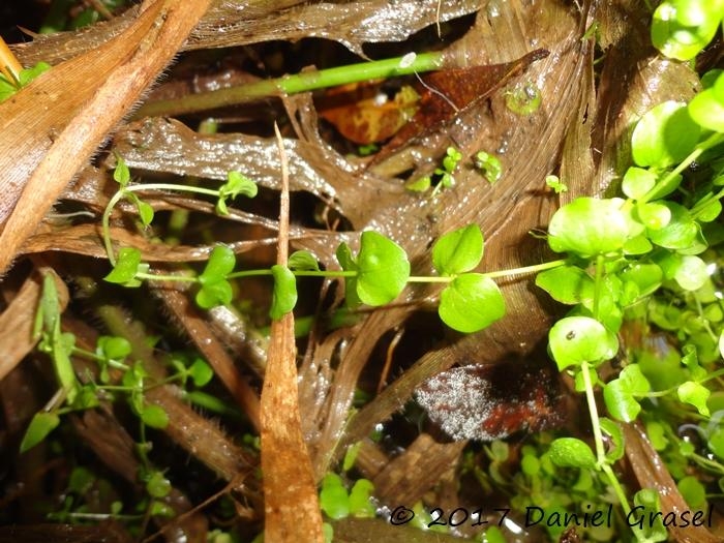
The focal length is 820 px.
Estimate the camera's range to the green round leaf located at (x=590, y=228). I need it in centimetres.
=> 10.1 centimetres
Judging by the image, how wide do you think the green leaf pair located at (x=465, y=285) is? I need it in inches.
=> 0.3 inches
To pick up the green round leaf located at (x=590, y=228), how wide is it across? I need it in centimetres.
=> 0.7 centimetres
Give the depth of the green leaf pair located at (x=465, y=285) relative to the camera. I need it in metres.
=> 0.111 metres
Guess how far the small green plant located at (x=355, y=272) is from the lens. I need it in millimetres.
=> 115 millimetres
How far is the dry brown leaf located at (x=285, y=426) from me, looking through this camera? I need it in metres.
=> 0.116 metres
